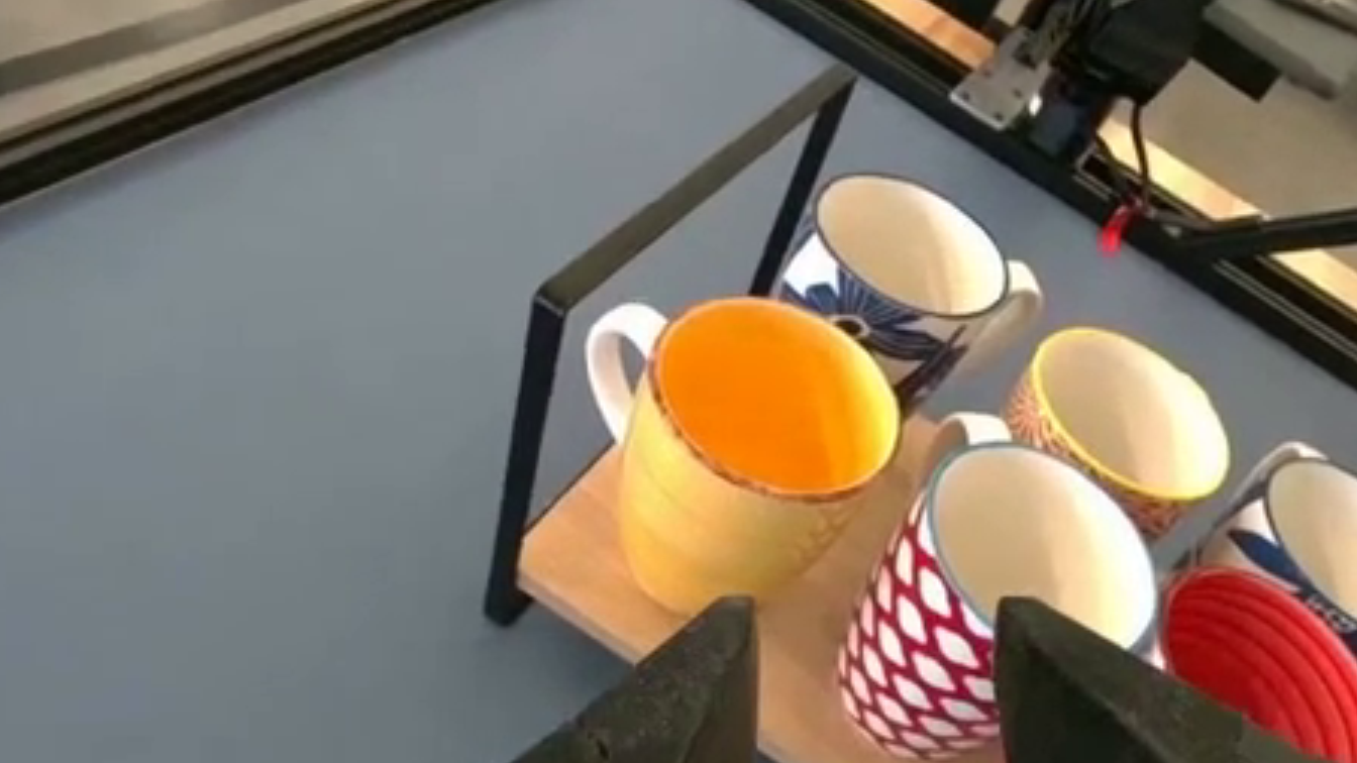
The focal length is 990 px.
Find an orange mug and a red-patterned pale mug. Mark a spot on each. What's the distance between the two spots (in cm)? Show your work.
Orange mug: pixel (758, 422), depth: about 35.0 cm
Red-patterned pale mug: pixel (1013, 528), depth: about 32.9 cm
Offset in the image plane: about 9.3 cm
Depth offset = 35.0 - 32.9 = 2.1 cm
Total distance = sqrt(offset in the image plane^2 + depth offset^2) = sqrt(9.3^2 + 2.1^2) = 9.5 cm
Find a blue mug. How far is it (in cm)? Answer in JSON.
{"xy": [1316, 531], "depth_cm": 38.1}
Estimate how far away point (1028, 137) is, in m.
0.77
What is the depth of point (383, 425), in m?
0.43
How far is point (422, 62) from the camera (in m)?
0.59
